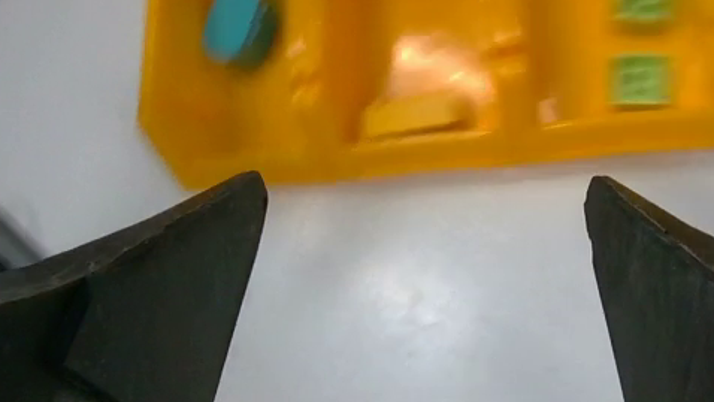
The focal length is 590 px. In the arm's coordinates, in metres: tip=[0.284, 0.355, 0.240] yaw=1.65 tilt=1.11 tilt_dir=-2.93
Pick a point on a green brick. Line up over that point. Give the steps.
Green brick: pixel (638, 75)
Spot straight below the gripper: (534, 222)
Gap right in the image ≈ 0.066 m
Gap up in the image ≈ 0.082 m
Image right, in the arm's axes = (cos(yaw), sin(yaw)) = (cos(1.65), sin(1.65)) = (-0.079, 0.997)
Image up, in the arm's axes = (-sin(yaw), cos(yaw)) = (-0.997, -0.079)
Move = gap right × image right + gap up × image up = 0.066 × (-0.079, 0.997) + 0.082 × (-0.997, -0.079) = (-0.087, 0.059) m
Target = tip + move = (0.284, 0.355) + (-0.087, 0.059) = (0.197, 0.414) m
Length of the move = √((-0.087)² + 0.059²) = 0.105 m
Lined up already (within 0.02 m)? 0.105 ≥ 0.02, so no
